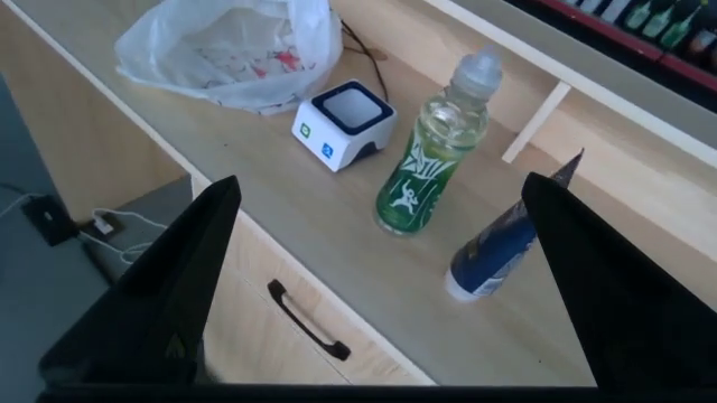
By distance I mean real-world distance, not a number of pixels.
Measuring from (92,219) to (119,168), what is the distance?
26.7 cm

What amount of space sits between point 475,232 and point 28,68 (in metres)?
1.160

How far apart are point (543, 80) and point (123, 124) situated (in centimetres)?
125.7

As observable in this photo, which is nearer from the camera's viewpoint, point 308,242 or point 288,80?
point 308,242

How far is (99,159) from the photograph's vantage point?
125.8 cm

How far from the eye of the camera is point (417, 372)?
36.7cm

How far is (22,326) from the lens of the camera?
120.8 centimetres

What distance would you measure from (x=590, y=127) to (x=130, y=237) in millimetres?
1544

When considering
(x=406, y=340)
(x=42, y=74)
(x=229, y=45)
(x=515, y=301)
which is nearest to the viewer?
(x=406, y=340)

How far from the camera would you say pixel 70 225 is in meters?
1.391

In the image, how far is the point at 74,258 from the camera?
4.467 feet

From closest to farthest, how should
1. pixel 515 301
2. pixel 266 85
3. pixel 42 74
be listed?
pixel 515 301
pixel 266 85
pixel 42 74

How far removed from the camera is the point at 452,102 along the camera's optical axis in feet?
0.999

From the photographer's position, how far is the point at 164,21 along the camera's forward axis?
0.552m

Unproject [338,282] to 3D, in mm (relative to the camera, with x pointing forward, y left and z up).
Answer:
(403, 20, -89)

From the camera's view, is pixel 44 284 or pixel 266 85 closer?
pixel 266 85

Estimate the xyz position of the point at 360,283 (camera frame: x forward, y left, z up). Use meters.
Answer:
(0.408, -0.003, -0.091)

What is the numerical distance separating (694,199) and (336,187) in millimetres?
556

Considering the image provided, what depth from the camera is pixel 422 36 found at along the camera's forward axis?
71.8 cm

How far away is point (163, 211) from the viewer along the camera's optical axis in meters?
1.529

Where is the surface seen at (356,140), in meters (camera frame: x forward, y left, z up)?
(0.468, 0.001, 0.078)

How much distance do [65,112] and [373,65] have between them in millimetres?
960

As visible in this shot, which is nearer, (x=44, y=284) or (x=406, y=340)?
(x=406, y=340)
